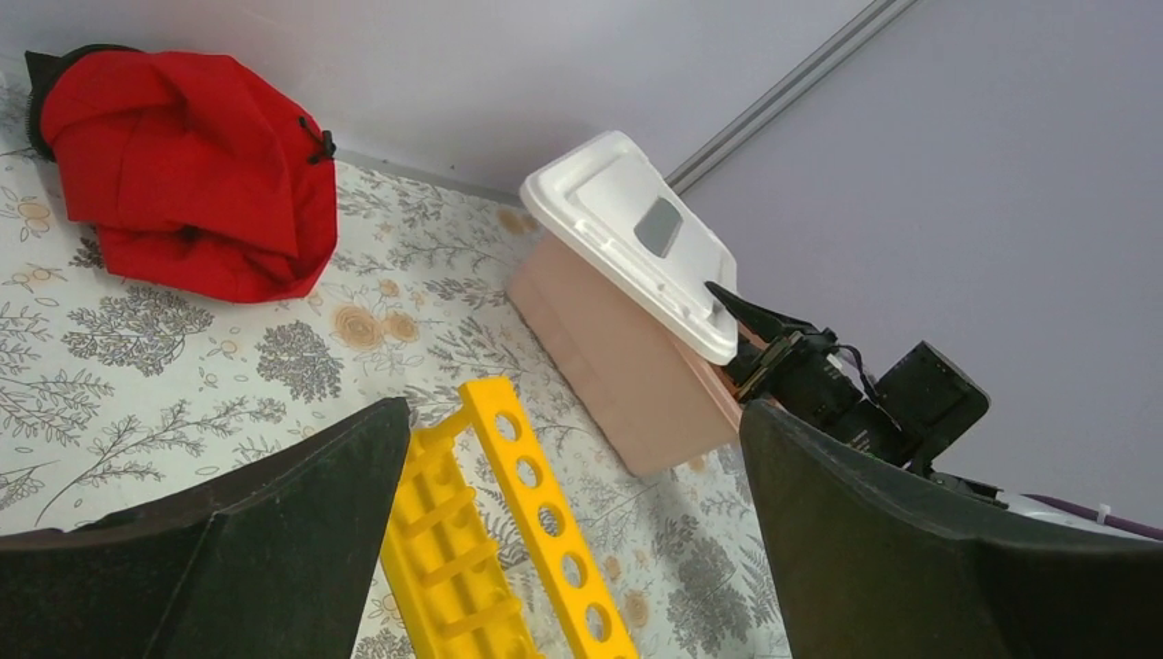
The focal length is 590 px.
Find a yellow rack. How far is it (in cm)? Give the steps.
Position in the image: (458, 603)
Opposite edges: (393, 594), (569, 511)
Apparent span = sqrt((569 - 393)^2 + (594 - 511)^2) = 195 px
Physical span: about 11.7 cm
Distance from the camera = focal length * physical span / apparent span = 590 * 11.7 / 195 = 35.4 cm
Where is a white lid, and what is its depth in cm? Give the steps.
Position in the image: (600, 198)
Opposite edges: (562, 157), (737, 332)
Apparent span = sqrt((737 - 562)^2 + (332 - 157)^2) = 247 px
Physical span: about 20.8 cm
Distance from the camera = focal length * physical span / apparent span = 590 * 20.8 / 247 = 49.7 cm
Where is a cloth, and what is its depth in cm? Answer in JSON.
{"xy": [191, 154], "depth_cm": 35.5}
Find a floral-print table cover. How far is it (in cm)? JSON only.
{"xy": [168, 383], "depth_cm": 32.8}
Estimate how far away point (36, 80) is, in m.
0.334
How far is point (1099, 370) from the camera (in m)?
0.632
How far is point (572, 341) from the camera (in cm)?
57.0
